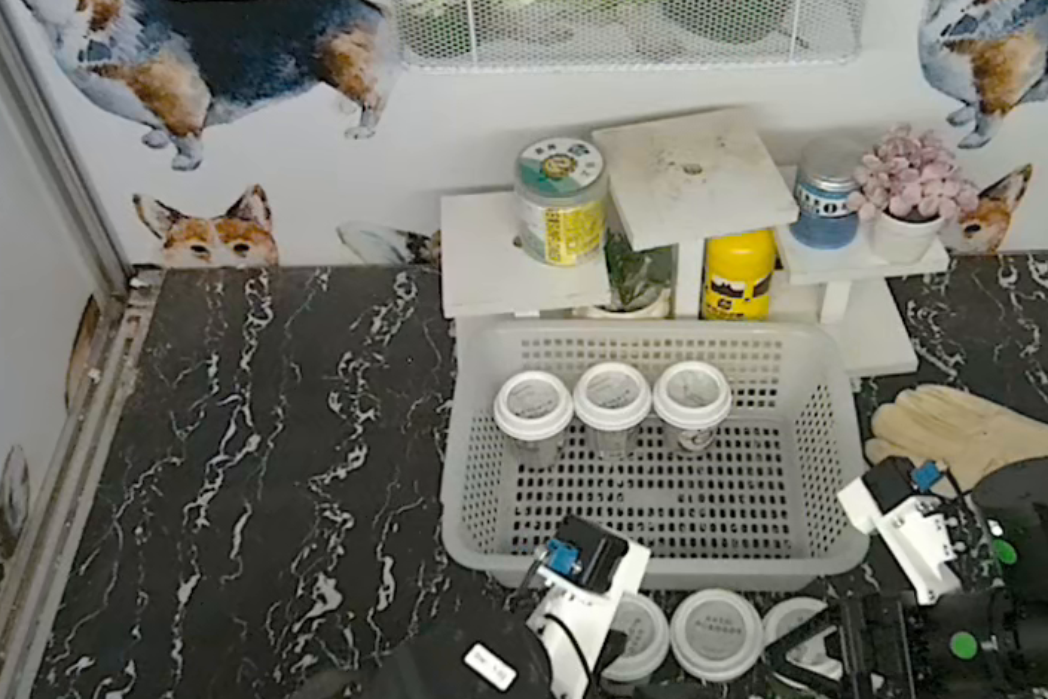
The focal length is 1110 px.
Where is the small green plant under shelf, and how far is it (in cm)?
(638, 277), 112.1 cm
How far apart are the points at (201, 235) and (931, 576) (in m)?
0.901
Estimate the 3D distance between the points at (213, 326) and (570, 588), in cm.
76.5
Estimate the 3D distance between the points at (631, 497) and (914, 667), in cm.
42.9
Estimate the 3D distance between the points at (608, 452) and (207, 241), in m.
0.536
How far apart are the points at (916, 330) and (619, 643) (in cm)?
62.8
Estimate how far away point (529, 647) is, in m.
0.502
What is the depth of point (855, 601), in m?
0.646
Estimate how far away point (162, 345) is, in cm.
117.3
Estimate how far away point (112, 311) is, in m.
1.257
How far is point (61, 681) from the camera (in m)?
0.936
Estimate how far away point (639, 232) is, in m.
0.948
